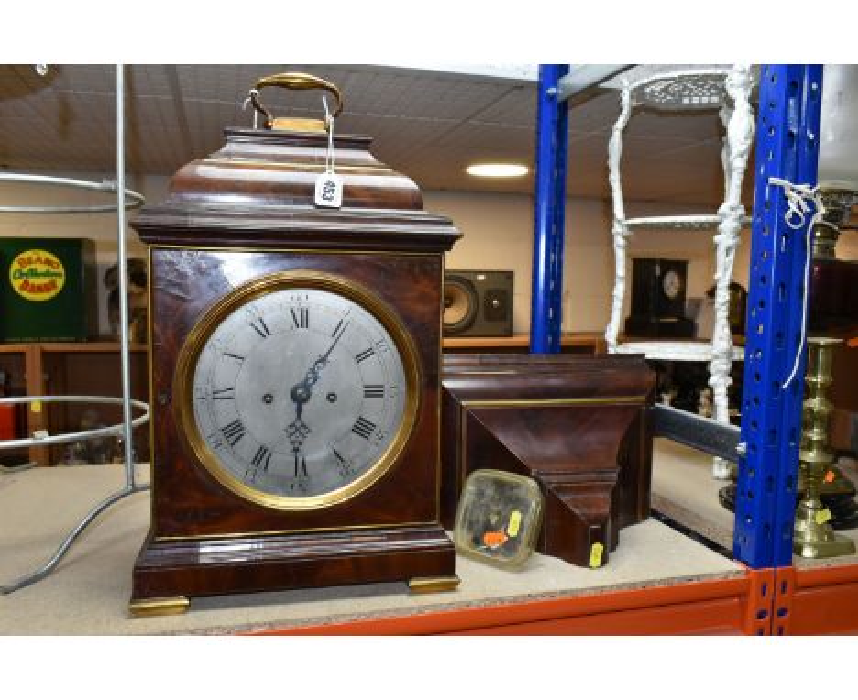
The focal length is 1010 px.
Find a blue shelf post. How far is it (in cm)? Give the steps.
Location: (774, 319)
Endpoints: (763, 565), (789, 66)
Apparent span = √((789 - 763)² + (565 - 66)²) = 500 px
Real span ≈ 51.0 cm
Distance from the camera = focal length · real span / apparent span = 1010 · 51.0 / 500 = 103.0 cm
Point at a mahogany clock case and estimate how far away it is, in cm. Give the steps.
Location: (231, 253)
Endpoints: (286, 587), (294, 132)
Apparent span = √((294 - 286)² + (587 - 132)²) = 455 px
Real span ≈ 44.0 cm
Distance from the camera = focal length · real span / apparent span = 1010 · 44.0 / 455 = 97.7 cm
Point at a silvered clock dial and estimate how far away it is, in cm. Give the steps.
Location: (297, 391)
Endpoints: (217, 479), (380, 303)
Apparent span = √((380 - 217)² + (479 - 303)²) = 240 px
Real span ≈ 23.4 cm
Distance from the camera = focal length · real span / apparent span = 1010 · 23.4 / 240 = 98.5 cm
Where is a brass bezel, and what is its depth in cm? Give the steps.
Location: (244, 299)
Endpoints: (178, 424), (413, 343)
Apparent span = √((413 - 178)² + (424 - 343)²) = 249 px
Real span ≈ 23.9 cm
Distance from the camera = focal length · real span / apparent span = 1010 · 23.9 / 249 = 96.9 cm
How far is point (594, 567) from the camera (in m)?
1.065
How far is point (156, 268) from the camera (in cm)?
94.6
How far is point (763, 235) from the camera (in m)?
1.032
